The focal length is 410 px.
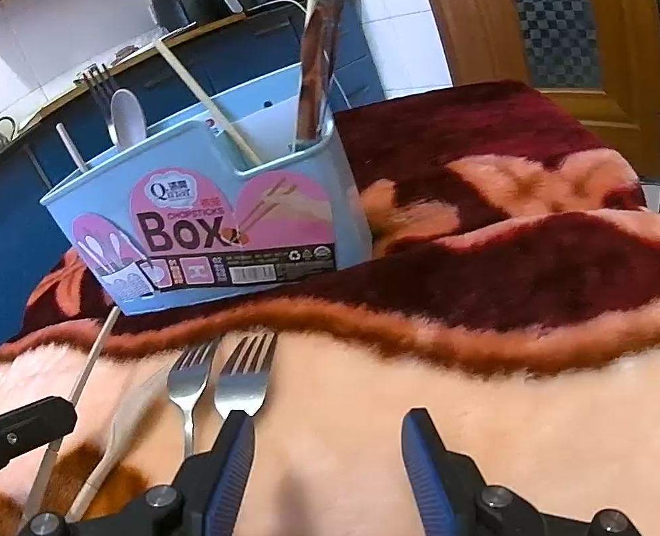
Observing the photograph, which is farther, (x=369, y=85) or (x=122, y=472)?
(x=369, y=85)

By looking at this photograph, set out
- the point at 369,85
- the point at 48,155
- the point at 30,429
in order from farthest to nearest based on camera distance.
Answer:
the point at 369,85 > the point at 48,155 > the point at 30,429

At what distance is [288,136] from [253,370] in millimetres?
140

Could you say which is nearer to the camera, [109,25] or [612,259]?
[612,259]

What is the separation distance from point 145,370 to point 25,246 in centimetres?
64.3

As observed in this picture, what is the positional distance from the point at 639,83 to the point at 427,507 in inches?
56.08

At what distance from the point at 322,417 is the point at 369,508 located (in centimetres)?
4.2

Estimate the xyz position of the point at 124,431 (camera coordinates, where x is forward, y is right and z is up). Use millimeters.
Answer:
(168, -99, -76)

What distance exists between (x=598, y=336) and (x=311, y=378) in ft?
0.387

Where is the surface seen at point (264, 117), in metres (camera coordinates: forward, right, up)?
(0.233, -0.039, 0.091)

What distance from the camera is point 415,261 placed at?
20.0 cm

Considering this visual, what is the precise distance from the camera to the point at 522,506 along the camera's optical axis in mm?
67

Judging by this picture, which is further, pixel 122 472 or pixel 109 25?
pixel 109 25

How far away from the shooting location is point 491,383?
0.135m

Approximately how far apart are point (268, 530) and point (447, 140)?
0.984 ft

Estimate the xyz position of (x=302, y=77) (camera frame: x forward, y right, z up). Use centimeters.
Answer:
(15.8, -1.1, 8.0)

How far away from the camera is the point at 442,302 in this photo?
17.4 cm

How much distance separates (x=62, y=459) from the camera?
0.563 feet

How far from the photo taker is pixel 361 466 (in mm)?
126

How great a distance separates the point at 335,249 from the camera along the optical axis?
22.1 centimetres

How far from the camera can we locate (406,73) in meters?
1.429

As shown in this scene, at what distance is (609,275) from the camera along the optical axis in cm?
15.1

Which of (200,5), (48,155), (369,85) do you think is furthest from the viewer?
(369,85)
